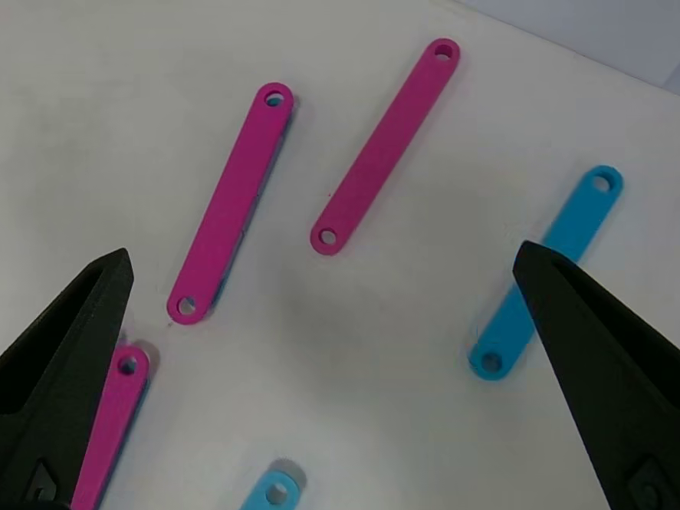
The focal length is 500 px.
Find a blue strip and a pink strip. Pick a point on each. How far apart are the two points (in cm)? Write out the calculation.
Blue strip: pixel (507, 334), depth ≈ 22.5 cm
Pink strip: pixel (364, 179), depth ≈ 24.6 cm
Gap across the image ≈ 9.7 cm
Depth gap = 24.6 − 22.5 = 2.1 cm
Straight-line distance = √(gap across the image² + depth gap²) = √(9.7² + 2.1²) = 9.9 cm
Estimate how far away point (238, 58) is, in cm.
27.1
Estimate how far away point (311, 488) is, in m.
0.230
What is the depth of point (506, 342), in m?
0.225
